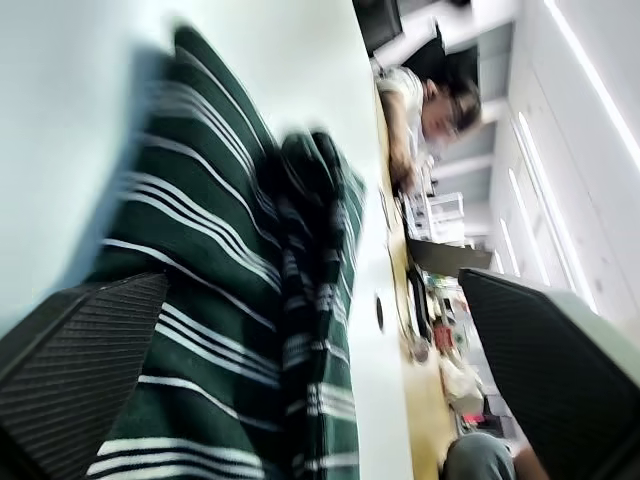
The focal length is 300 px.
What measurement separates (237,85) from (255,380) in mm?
156

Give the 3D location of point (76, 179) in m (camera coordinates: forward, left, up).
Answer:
(0.095, 0.076, 0.025)

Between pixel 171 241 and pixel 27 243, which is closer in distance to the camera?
pixel 27 243

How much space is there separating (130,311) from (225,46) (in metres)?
0.183

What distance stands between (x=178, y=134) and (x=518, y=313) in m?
0.134

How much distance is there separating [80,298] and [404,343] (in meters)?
0.596

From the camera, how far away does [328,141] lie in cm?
21.5

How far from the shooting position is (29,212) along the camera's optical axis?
83 millimetres

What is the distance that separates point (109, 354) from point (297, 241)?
0.452 feet

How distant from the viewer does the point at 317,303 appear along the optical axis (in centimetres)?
18.1

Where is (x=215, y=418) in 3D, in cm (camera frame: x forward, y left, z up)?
(11.9, 4.0, -6.2)

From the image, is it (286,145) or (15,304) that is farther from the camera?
(286,145)

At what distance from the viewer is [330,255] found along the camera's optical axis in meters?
0.194

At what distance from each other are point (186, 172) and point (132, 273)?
46mm

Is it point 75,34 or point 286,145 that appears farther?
point 286,145

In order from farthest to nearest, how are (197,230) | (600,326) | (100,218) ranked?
1. (197,230)
2. (100,218)
3. (600,326)

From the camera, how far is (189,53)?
139 mm

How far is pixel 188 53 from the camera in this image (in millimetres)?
139

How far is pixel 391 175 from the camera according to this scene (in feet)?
2.634

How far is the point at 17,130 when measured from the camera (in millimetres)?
83

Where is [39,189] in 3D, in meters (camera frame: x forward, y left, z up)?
(0.086, 0.079, 0.020)

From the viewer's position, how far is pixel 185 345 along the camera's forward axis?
0.380ft

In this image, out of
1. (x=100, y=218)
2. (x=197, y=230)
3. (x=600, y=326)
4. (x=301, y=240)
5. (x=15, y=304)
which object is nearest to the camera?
(x=600, y=326)
